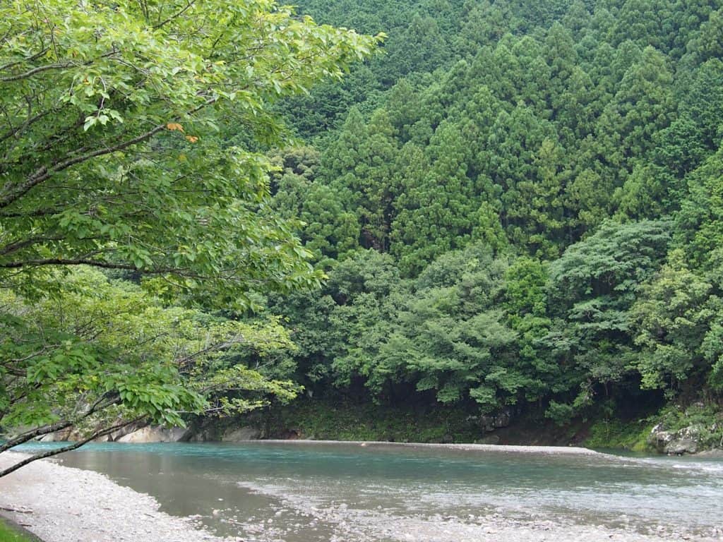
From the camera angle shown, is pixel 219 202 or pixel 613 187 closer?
pixel 219 202

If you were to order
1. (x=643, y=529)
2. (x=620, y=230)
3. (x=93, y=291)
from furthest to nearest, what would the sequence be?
(x=620, y=230)
(x=643, y=529)
(x=93, y=291)

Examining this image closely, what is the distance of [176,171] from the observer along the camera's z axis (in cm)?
590

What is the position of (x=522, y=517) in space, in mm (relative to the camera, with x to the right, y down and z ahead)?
(3546, 5424, 14633)

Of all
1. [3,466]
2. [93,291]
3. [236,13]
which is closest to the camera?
[236,13]

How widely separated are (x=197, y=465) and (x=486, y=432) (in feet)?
61.5

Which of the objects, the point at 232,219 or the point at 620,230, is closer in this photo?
the point at 232,219

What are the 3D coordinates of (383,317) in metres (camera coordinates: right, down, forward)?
(1.42, 3.06, 44.00)

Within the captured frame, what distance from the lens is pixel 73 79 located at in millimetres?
4859

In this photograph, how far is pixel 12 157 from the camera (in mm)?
5883

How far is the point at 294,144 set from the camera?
7.25 metres

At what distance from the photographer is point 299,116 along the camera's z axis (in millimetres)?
68938

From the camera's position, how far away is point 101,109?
15.8ft

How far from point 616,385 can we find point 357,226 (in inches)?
901

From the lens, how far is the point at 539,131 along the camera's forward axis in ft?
174

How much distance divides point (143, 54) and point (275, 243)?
87.8 inches

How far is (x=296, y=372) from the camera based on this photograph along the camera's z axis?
45.4 metres

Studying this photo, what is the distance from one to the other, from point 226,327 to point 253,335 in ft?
2.79

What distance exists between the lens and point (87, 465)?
89.4 feet

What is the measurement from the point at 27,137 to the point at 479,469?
21739 mm

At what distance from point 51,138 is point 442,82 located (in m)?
61.9

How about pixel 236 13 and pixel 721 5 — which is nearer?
pixel 236 13

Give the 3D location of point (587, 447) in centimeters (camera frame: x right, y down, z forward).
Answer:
(1197, 932, 3522)
